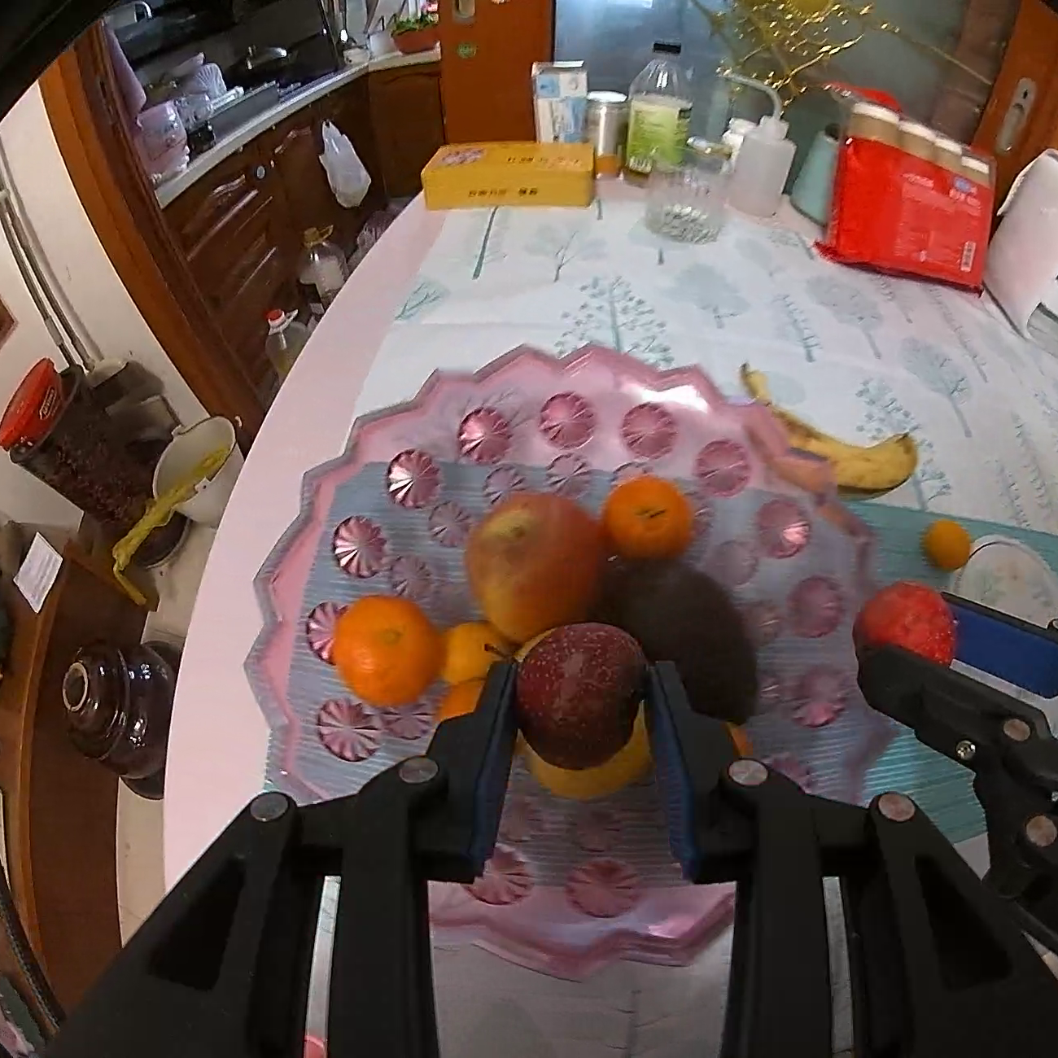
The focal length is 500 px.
Of the two, the dark red apple at (579, 694) and the big red-and-yellow apple at (533, 562), which is closest to the camera?

dark red apple

Next: the dark avocado at (679, 644) or the pink scalloped fruit tray at (382, 456), which is closer to the camera?

dark avocado

the tangerine at (649, 518), width
I need it in inches. Digits only.

1.7

Please compute the straight-line distance between the tangerine at (649, 518) and the big red-and-yellow apple at (533, 562). I need it in inches. Digits only.

2.3

Camera distance of the tangerine at (649, 518)? I need it in inches. Digits only.

8.8

How far would I have to move to get from the dark red apple at (579, 694) to the dark avocado at (679, 644) in a straight line? I need it in inches. Digits only.

4.1

